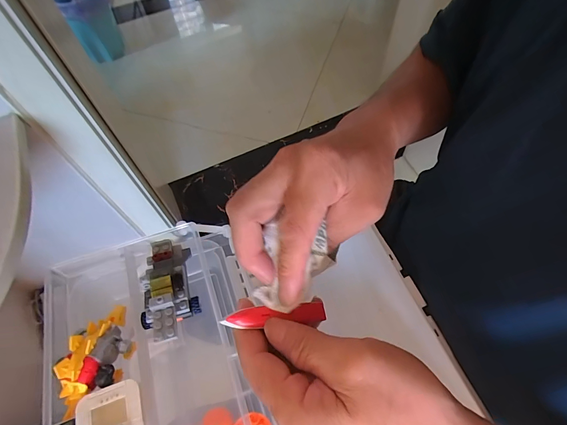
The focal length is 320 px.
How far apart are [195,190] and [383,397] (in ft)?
3.068

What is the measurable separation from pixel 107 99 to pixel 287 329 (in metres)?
1.245

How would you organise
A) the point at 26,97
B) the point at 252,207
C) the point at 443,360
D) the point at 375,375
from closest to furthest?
the point at 375,375 < the point at 252,207 < the point at 443,360 < the point at 26,97

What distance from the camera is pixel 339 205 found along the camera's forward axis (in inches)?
8.67

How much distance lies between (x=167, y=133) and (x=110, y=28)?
1.746 ft

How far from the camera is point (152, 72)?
1391 mm

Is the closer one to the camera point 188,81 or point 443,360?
point 443,360

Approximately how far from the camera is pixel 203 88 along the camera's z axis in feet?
5.380

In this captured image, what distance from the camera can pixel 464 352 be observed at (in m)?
0.256

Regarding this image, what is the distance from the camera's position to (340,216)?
8.67 inches

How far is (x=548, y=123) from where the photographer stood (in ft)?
0.588

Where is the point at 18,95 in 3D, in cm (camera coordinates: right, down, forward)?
(-34.8, -15.4, 41.9)

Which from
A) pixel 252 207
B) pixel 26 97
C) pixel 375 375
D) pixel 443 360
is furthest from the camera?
pixel 26 97

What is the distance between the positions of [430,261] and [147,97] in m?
1.528

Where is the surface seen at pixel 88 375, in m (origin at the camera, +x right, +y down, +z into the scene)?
(-0.129, 0.108, 0.211)

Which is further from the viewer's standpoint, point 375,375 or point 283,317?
point 283,317

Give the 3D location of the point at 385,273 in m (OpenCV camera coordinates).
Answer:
(0.111, 0.066, 0.346)

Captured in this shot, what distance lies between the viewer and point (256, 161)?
3.450ft

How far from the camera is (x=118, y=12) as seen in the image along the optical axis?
4.667 feet

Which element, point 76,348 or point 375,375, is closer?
point 375,375

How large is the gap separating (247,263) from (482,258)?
6.55 inches

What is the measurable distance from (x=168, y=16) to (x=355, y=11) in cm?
91.7

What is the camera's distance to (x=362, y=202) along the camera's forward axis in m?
0.218
